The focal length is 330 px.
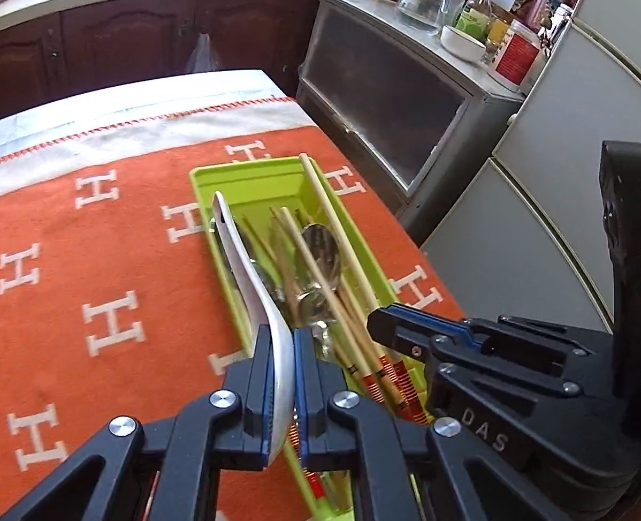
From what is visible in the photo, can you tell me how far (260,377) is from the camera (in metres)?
0.09

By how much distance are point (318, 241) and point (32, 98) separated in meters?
0.89

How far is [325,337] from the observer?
0.24 m

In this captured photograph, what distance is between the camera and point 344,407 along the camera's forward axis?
76 millimetres

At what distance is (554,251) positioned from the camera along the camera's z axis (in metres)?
0.50

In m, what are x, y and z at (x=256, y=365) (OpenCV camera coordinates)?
(-0.019, 0.032, 0.093)

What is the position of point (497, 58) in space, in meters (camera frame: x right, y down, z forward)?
(0.410, -0.435, 0.553)

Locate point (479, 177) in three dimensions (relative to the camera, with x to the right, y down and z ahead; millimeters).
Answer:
(333, -166, 611)

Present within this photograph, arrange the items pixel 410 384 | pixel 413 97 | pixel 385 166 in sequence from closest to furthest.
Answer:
pixel 410 384, pixel 413 97, pixel 385 166

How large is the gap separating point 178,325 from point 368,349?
0.15m

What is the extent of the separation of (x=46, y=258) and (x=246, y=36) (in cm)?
88.1

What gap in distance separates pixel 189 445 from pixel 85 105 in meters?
0.48

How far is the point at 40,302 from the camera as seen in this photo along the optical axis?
0.637 ft

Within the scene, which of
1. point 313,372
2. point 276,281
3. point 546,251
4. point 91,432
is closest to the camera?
point 313,372

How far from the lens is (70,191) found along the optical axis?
10.13 inches

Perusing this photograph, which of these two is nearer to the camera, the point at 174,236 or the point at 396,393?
the point at 396,393

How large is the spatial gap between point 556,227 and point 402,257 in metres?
0.39

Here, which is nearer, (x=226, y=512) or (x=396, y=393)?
(x=226, y=512)

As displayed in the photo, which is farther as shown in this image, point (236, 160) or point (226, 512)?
point (236, 160)

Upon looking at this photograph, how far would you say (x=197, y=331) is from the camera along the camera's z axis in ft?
0.76

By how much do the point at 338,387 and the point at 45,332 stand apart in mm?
238

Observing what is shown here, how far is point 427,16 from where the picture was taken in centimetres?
61.1

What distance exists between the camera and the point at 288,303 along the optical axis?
24.9cm
